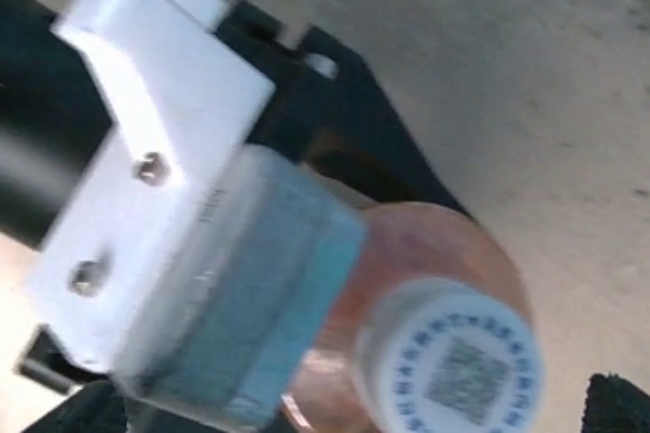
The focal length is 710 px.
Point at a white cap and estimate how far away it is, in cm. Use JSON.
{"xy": [448, 370], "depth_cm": 10.7}
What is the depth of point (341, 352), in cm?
13.1
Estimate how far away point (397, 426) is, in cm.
10.5
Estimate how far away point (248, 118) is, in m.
0.111
